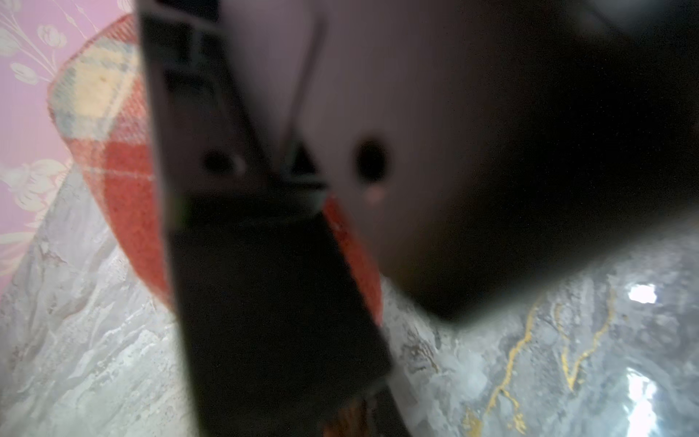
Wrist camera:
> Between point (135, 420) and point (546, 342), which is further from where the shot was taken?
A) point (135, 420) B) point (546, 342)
A)
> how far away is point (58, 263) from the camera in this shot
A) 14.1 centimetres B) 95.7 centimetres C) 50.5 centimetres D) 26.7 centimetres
D)
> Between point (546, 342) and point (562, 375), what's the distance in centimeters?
1.2 centimetres
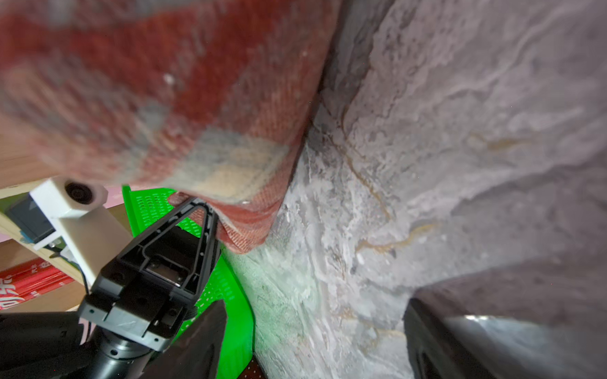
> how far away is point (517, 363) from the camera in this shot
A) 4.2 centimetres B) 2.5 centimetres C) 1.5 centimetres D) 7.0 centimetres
D)
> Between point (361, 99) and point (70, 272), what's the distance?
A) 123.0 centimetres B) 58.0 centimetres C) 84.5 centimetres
B)
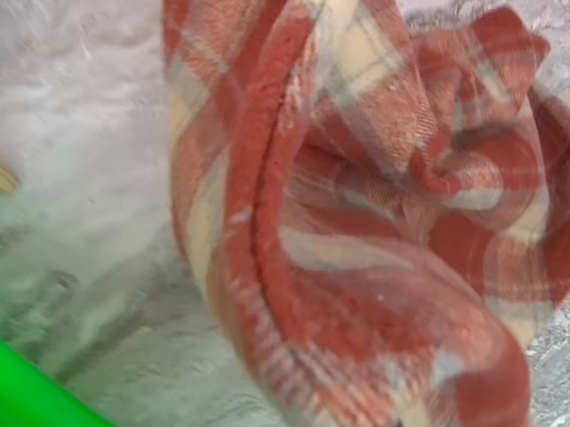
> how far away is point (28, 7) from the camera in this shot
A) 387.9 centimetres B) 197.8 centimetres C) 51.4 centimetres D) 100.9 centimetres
C)
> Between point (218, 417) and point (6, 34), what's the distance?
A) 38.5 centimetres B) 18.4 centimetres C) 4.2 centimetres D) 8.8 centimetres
A)
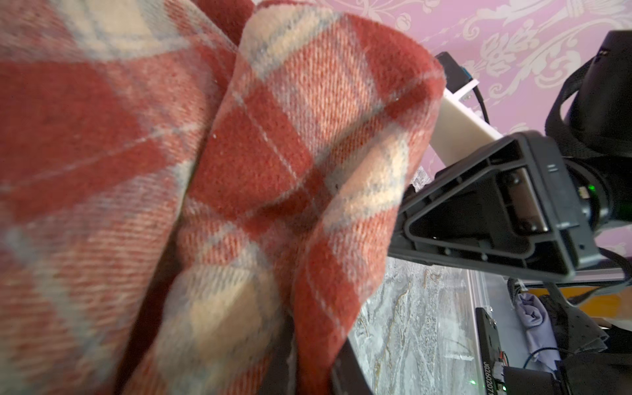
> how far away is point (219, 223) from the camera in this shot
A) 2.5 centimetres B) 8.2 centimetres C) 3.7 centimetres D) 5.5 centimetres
B)
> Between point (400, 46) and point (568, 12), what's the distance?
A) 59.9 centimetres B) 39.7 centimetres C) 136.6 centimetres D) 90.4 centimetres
B)
